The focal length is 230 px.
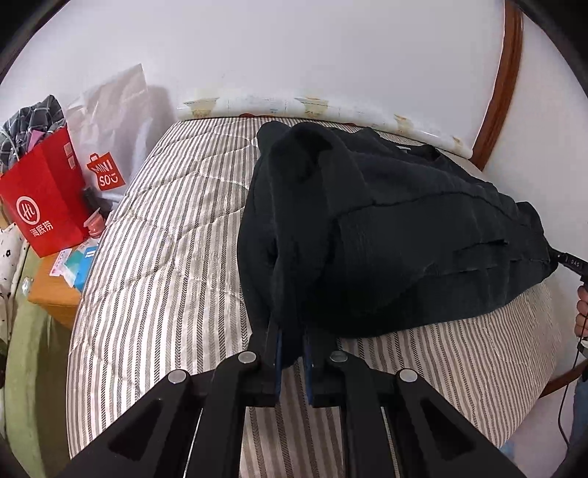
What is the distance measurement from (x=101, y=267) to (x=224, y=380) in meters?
0.203

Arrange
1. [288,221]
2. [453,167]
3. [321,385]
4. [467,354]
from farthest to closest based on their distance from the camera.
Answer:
[453,167]
[467,354]
[288,221]
[321,385]

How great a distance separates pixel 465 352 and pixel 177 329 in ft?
0.858

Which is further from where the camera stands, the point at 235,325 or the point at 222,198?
the point at 222,198

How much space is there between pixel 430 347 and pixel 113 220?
366 mm

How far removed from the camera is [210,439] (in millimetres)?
41

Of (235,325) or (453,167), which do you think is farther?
(453,167)

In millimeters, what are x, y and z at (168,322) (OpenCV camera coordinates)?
(-93, 53, 156)

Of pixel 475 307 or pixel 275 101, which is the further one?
pixel 275 101

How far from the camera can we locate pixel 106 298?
15.7 centimetres

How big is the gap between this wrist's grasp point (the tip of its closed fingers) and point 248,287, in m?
0.041

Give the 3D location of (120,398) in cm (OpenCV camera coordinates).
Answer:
(-12.2, 10.5, 10.8)

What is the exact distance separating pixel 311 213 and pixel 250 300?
0.080 m

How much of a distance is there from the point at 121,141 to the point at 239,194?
332mm

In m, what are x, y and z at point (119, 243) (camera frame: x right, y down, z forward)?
(-0.180, -0.011, 0.196)

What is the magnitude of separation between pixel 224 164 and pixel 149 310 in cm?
22.8

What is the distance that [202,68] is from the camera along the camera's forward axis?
334mm

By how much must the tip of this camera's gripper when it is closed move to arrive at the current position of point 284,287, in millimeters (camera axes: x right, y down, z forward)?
(-1, -20, -28)

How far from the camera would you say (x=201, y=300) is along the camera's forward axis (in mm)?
172

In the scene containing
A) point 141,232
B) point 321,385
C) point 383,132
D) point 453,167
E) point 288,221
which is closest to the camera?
point 321,385

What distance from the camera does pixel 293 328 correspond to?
0.338 ft

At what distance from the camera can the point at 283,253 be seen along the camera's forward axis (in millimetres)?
104

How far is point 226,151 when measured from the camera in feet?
1.097

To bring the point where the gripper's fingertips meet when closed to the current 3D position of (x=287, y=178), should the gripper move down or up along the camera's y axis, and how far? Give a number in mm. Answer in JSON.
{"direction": "up", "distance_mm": 72}

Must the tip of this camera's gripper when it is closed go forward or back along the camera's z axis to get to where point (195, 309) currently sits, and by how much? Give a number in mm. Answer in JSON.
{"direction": "forward", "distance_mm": 36}

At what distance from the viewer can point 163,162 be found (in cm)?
30.6

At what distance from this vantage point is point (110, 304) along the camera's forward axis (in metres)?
0.154
